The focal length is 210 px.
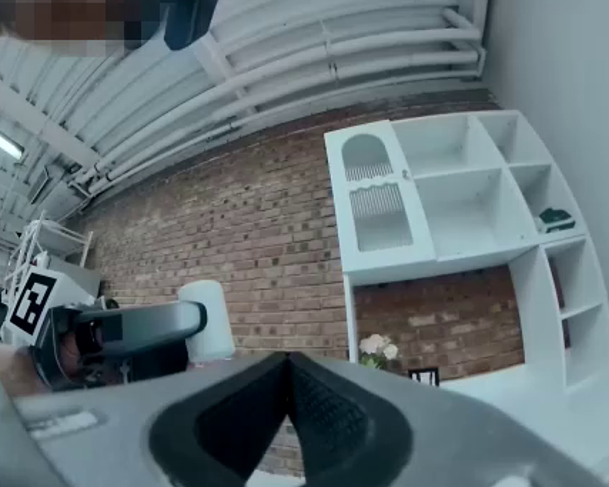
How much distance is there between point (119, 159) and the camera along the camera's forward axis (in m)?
1.835

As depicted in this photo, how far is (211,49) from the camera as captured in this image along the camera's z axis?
3.892 feet

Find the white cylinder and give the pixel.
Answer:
(216, 332)

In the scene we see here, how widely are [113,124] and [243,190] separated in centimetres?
194.0

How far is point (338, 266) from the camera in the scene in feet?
3.531

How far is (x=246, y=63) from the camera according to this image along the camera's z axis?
142.7 cm

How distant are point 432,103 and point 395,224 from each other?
4.260 feet

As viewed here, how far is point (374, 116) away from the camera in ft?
4.559

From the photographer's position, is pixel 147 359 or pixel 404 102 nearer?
pixel 147 359

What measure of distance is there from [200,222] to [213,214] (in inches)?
4.62

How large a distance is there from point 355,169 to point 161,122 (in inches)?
65.22

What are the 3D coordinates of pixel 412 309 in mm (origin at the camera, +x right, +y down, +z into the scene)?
(490, 294, 903)

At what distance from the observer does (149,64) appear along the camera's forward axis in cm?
126.8

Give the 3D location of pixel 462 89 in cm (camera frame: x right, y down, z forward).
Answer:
(129.4, -122.8, 130.9)

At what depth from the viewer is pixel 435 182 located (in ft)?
2.610

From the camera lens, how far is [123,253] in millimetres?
1636

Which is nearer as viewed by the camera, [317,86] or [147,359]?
[147,359]

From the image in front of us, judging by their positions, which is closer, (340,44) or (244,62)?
(340,44)
